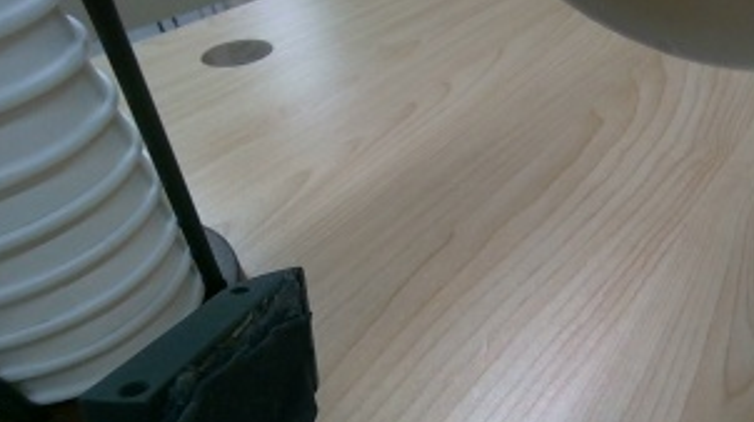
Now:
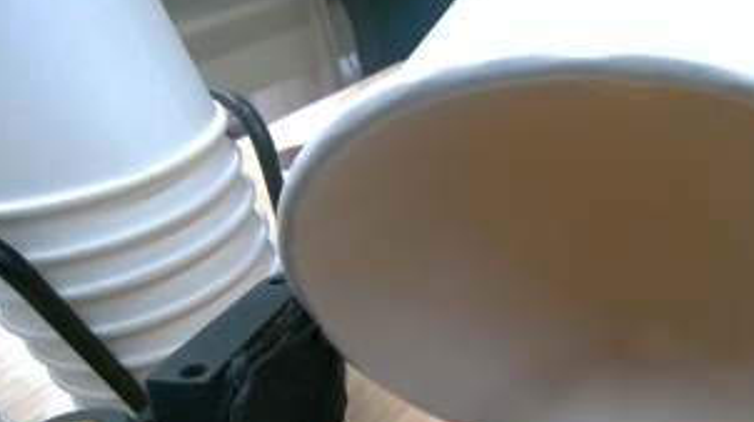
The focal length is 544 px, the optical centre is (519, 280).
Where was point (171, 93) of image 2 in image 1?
out of view
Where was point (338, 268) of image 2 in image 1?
out of view
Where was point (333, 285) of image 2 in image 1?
out of view
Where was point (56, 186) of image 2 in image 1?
out of view
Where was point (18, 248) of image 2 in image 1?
out of view
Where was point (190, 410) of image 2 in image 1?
on the gripper
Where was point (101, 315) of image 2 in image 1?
out of view
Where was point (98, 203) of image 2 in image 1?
out of view
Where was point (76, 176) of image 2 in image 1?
out of view
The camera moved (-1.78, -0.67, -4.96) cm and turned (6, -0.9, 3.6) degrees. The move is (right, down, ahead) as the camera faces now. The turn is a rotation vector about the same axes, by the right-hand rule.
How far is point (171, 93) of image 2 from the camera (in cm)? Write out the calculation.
Match in image 1: out of view, so can't triangulate
Estimated depth ~ 15.9 cm
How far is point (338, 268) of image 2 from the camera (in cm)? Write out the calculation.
Match in image 1: out of view, so can't triangulate
Estimated depth ~ 7.5 cm
